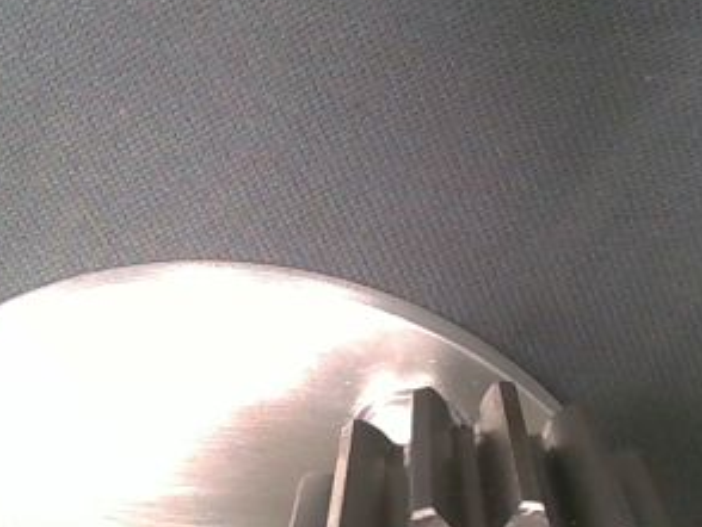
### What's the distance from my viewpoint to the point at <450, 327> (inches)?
5.0 in

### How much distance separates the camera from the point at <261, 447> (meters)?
0.130 m

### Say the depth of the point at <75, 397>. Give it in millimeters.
128 mm

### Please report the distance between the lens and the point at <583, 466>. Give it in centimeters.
8.2 cm

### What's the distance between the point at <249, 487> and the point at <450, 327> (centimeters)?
3.7 cm

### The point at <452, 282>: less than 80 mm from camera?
nope

